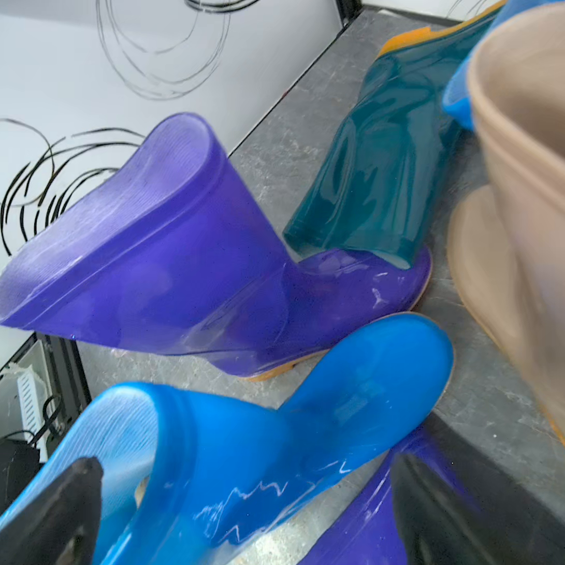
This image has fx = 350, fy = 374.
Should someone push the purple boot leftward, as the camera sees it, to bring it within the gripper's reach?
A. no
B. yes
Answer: A. no
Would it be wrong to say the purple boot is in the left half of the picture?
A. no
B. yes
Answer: A. no
